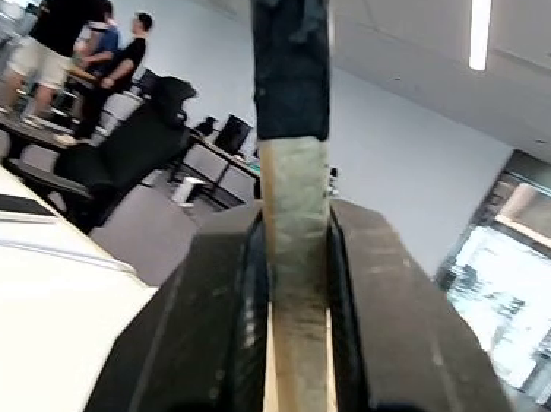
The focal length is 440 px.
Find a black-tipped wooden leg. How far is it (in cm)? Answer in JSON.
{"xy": [293, 48], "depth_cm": 7.1}
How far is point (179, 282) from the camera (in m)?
0.069
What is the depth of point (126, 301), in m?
0.656
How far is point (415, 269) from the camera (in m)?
0.069
